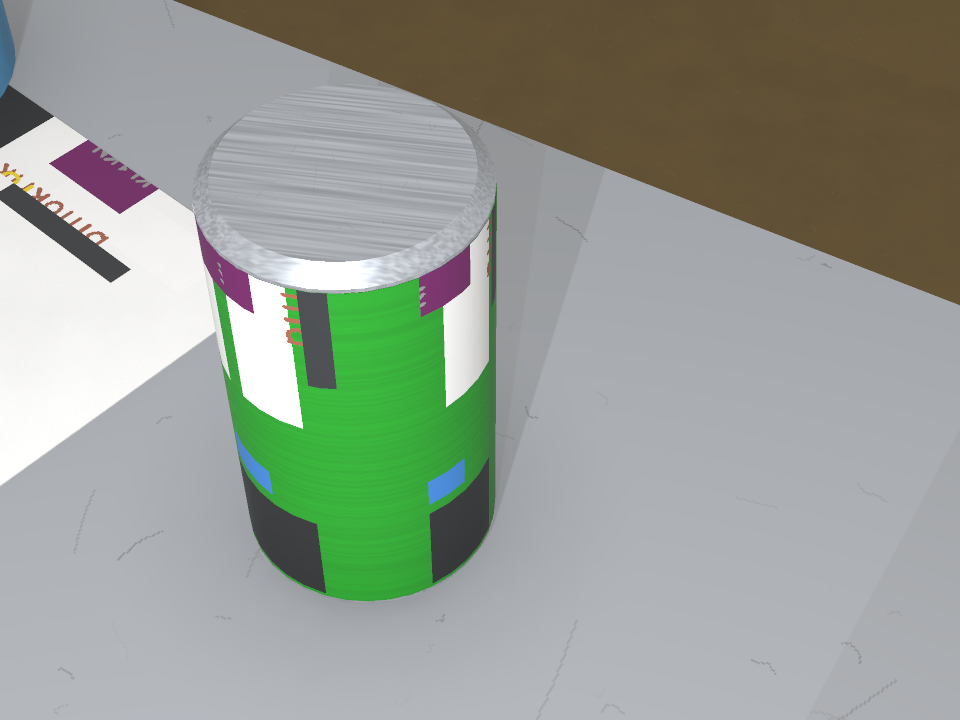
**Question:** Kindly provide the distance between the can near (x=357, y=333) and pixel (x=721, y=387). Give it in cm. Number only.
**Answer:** 16.1

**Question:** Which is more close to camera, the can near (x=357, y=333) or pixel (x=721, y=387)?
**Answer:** can near (x=357, y=333)

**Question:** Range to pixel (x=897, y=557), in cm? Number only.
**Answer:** 42.5

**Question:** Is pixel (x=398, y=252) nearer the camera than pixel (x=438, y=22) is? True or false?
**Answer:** true

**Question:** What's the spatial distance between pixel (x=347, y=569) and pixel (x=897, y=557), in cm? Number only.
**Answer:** 14.6

